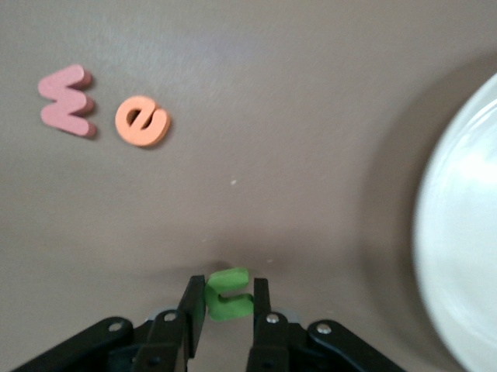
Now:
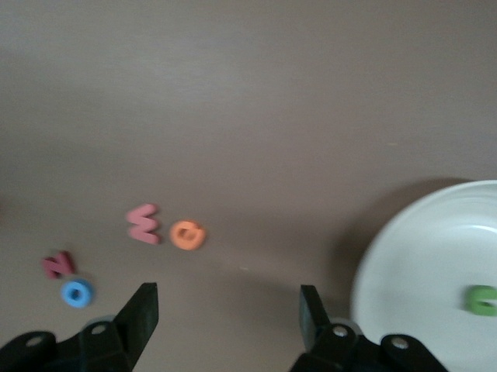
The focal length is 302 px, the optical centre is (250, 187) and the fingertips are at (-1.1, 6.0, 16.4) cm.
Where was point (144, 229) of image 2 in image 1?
[69, 109]
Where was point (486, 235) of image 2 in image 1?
out of view
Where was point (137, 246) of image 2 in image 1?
[56, 141]
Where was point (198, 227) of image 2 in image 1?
[160, 107]
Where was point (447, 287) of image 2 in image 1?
out of view
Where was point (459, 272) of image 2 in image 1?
out of view
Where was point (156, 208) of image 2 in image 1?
[92, 77]
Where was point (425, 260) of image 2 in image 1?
out of view
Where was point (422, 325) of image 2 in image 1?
out of view
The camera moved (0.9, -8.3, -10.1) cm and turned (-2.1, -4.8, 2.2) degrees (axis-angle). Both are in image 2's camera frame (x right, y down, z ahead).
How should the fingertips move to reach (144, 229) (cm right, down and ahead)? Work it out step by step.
Match in image 1: (69, 109)
Lens distortion: small
Corrected for the turn = (69, 109) rotated by (2.1, 4.8, -2.2) degrees = (97, 107)
Parallax in y = 107 - 229 = -122 px
Pixels from centre = 107 - 187 = -80 px
Depth = (focal length × move down - pixels from centre × move ahead) / parallax = (302 × (-8.3) - (-80) × (-10.1)) / (-122) = (-2506.6 - 808) / (-122) = -3314.6 / (-122) = 27.2 cm
Right of the camera ≈ -9.7 cm
Down from the camera ≈ 3.8 cm
From the fingertips = (right, down, depth) - fingertips = (-9.7, 3.8, 27.2) - (-1.1, 6.0, 16.4) = (-8.6, -2.2, 10.8) cm
Between the fingers? no
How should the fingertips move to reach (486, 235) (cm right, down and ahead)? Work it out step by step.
Match in image 1: out of view, so can't triangulate
Estimated depth ≈ 24.1 cm
Right of the camera ≈ 19.1 cm
Down from the camera ≈ 4.0 cm
From the fingertips = (right, down, depth) - fingertips = (19.1, 4.0, 24.1) - (-1.1, 6.0, 16.4) = (20.2, -2.0, 7.7) cm
Between the fingers? no
